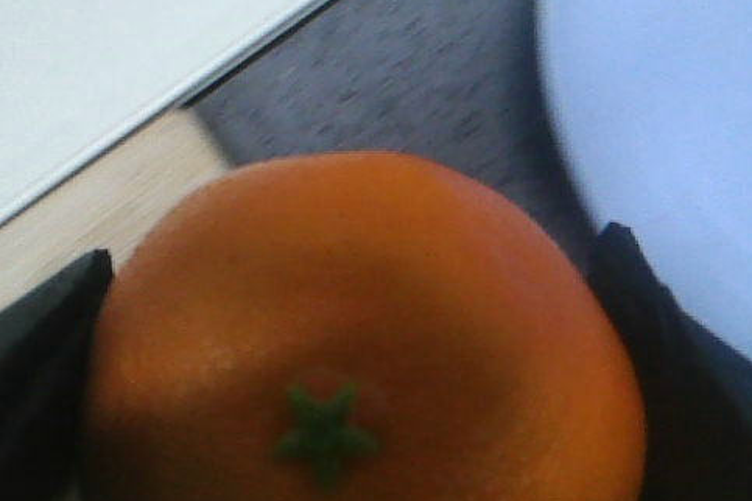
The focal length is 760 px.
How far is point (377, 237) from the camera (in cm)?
8.6
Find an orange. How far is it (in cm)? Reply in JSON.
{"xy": [354, 361], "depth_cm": 8.0}
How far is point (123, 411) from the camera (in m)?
0.084
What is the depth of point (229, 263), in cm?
8.6
